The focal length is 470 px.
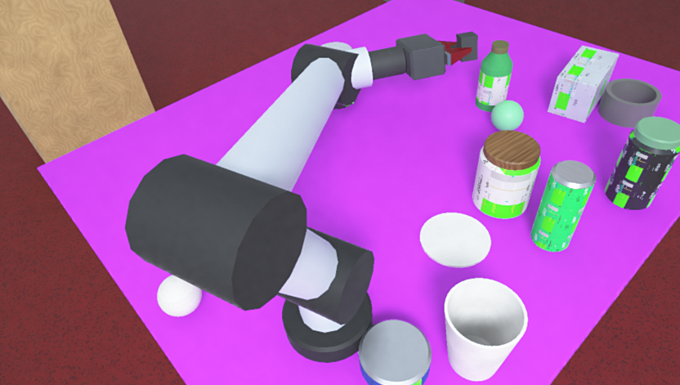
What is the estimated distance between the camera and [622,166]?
0.685 meters

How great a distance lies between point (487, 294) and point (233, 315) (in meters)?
0.332

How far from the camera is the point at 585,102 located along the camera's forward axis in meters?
0.852

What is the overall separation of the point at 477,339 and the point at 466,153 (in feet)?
1.200

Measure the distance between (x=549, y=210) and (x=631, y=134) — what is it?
6.99 inches

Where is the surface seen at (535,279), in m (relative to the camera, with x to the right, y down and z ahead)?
(0.268, 0.119, 0.642)

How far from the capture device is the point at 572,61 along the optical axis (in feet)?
2.911

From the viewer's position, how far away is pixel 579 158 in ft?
2.656

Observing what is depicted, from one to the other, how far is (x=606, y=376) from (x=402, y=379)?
3.086 feet

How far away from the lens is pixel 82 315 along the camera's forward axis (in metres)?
1.432

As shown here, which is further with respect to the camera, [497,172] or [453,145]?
[453,145]

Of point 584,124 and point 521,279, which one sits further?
point 584,124

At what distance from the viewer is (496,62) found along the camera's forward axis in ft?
2.813

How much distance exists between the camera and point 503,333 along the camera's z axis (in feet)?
1.785

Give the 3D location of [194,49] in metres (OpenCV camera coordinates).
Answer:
(-0.821, -0.805, 2.638)

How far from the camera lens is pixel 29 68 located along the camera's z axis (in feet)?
4.682
